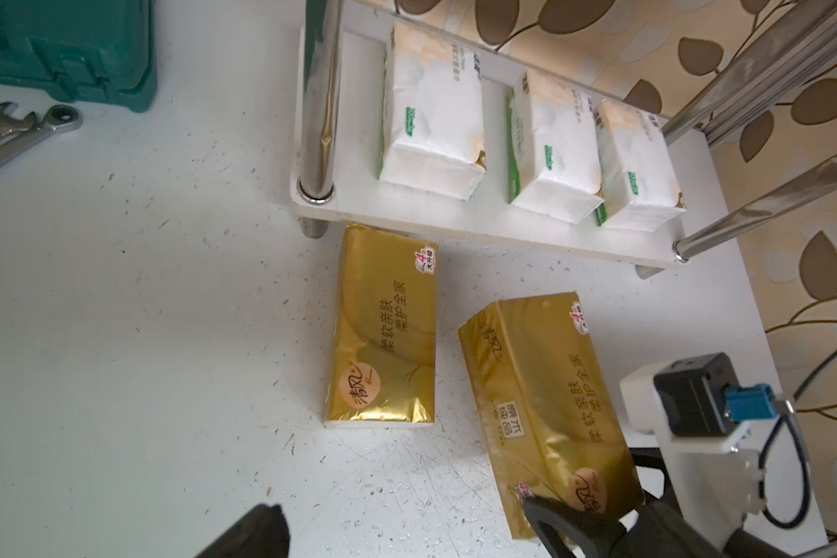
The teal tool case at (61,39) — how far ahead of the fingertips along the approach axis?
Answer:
27.2 cm more.
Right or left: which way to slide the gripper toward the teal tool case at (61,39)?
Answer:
For the teal tool case at (61,39), it's left.
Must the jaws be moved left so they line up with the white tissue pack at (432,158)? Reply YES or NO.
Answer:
YES.
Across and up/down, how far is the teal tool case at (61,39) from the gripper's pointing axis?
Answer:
The in-plane displacement from the gripper axis to the teal tool case at (61,39) amounts to 30.0 cm left and 13.6 cm up.
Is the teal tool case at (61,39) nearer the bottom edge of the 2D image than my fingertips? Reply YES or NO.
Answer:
NO.
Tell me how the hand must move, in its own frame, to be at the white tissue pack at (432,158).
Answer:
It's 2.5 cm left, 5.7 cm up and 27.6 cm forward.
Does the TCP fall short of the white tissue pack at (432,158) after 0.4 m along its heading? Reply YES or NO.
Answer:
NO.
